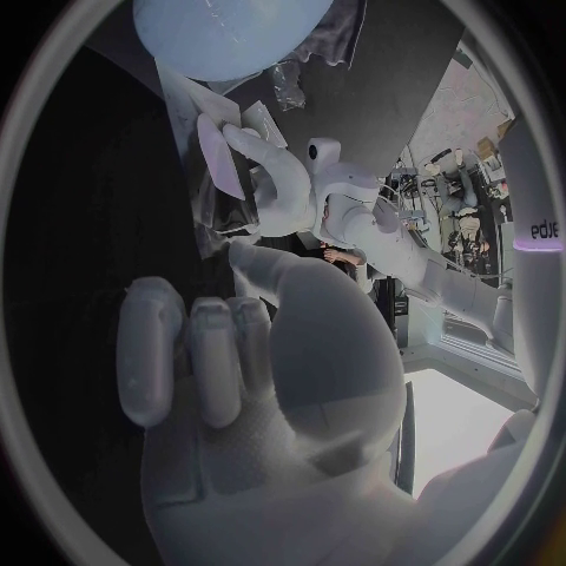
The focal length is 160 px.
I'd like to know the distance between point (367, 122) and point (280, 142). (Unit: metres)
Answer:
The distance is about 0.242 m.
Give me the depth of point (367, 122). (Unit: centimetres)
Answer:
It's roughly 30.0 cm from the lens.
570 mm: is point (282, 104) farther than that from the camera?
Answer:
No
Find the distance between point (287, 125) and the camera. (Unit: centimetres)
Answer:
Estimated at 33.0 cm.
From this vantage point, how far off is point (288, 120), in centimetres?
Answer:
The camera is 31.7 cm from point (288, 120).
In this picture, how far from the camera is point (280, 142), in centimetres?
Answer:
Maybe 35.8 cm.
